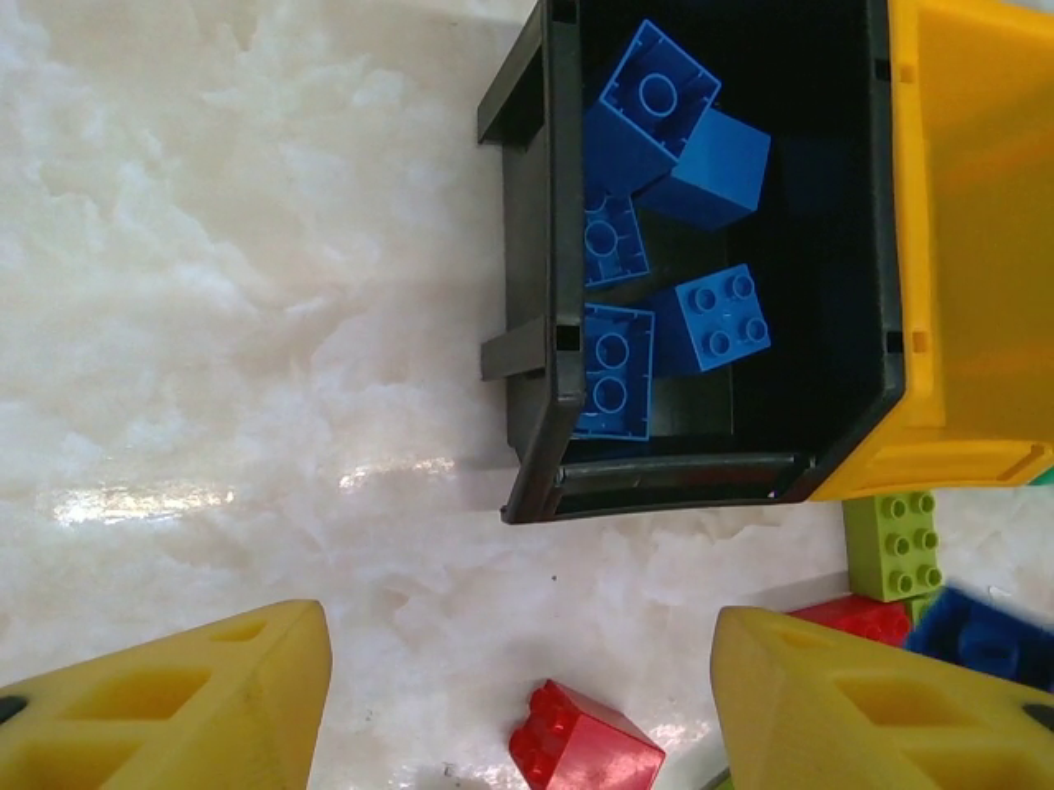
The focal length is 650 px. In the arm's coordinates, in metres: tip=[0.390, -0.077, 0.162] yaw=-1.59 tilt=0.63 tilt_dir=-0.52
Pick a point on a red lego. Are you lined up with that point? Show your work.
Red lego: pixel (585, 746)
Going straight down, the gripper lands at: (382, 529)
Gap right in the image ≈ 0.065 m
Gap up in the image ≈ -0.072 m
Image right, in the arm's axes = (cos(yaw), sin(yaw)) = (cos(-1.59), sin(-1.59)) = (-0.019, -1.000)
Image up, in the arm's axes = (-sin(yaw), cos(yaw)) = (1.000, -0.019)
Move = gap right × image right + gap up × image up = 0.065 × (-0.019, -1.000) + (-0.072) × (1.000, -0.019) = (-0.073, -0.064) m
New position = tip + move = (0.390, -0.077) + (-0.073, -0.064) = (0.317, -0.141) m
Length of the move = √((-0.073)² + (-0.064)²) = 0.097 m
Lined up (within 0.02 m)? 0.097 ≥ 0.02, so no
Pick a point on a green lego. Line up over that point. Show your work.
Green lego: pixel (893, 545)
Going straight down, the gripper lands at: (382, 529)
Gap right in the image ≈ 0.212 m
Gap up in the image ≈ -0.011 m
Image right, in the arm's axes = (cos(yaw), sin(yaw)) = (cos(-1.59), sin(-1.59)) = (-0.019, -1.000)
Image up, in the arm's axes = (-sin(yaw), cos(yaw)) = (1.000, -0.019)
Move = gap right × image right + gap up × image up = 0.212 × (-0.019, -1.000) + (-0.011) × (1.000, -0.019) = (-0.015, -0.212) m
New position = tip + move = (0.390, -0.077) + (-0.015, -0.212) = (0.375, -0.289) m
Length of the move = √((-0.015)² + (-0.212)²) = 0.213 m
Lined up before the move (within 0.02 m)? 0.213 ≥ 0.02, so no
